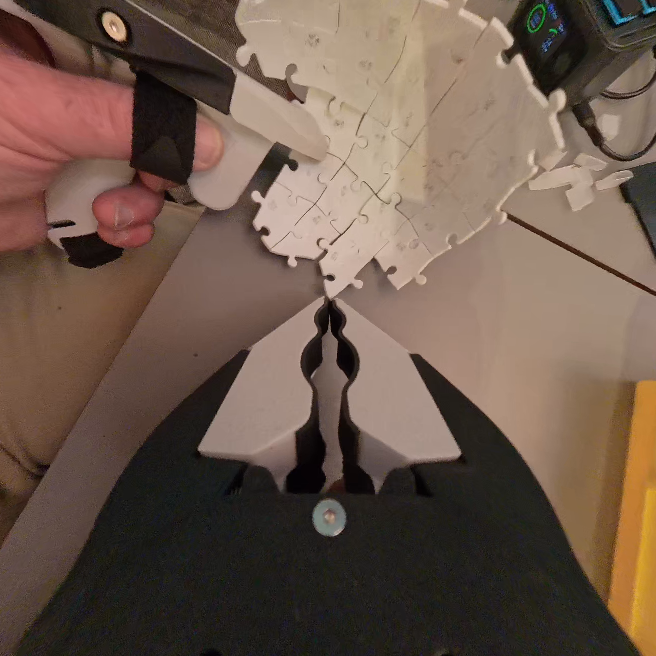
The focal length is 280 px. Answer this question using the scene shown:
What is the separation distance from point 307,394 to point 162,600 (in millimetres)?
48

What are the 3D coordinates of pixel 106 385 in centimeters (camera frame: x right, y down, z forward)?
(-12.1, 3.2, 15.1)

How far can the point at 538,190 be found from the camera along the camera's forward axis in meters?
0.195

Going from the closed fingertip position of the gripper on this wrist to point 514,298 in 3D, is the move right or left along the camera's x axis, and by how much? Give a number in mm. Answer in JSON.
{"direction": "right", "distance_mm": 118}

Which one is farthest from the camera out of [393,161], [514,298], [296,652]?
[514,298]

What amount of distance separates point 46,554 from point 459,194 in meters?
0.274

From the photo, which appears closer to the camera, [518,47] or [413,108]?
[413,108]

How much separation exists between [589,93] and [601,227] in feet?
0.292

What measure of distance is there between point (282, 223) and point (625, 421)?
241 mm

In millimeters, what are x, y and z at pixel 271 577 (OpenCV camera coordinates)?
(-9, 39, 43)

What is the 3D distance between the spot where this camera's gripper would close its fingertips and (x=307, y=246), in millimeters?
36

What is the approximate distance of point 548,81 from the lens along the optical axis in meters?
0.185

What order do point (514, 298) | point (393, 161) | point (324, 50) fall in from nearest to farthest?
point (324, 50) → point (393, 161) → point (514, 298)

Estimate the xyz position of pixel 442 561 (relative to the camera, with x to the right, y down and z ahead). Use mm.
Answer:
(18, 38, 45)

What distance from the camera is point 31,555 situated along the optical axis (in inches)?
5.48

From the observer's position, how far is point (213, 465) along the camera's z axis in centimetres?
6.2

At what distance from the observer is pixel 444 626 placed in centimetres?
3.8

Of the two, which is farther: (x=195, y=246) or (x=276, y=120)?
(x=195, y=246)

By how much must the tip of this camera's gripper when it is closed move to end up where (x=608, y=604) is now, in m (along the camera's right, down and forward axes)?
(0.159, 0.173, 0.004)

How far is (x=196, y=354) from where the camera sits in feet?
0.517

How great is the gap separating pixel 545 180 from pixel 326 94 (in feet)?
0.540

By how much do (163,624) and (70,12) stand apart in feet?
0.494

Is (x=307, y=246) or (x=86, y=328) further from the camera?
(x=86, y=328)

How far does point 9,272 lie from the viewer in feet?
0.590

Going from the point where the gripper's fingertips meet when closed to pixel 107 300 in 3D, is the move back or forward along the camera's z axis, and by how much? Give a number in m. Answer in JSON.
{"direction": "forward", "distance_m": 0.041}

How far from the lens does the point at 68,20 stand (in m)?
0.082

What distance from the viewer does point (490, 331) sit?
171 millimetres
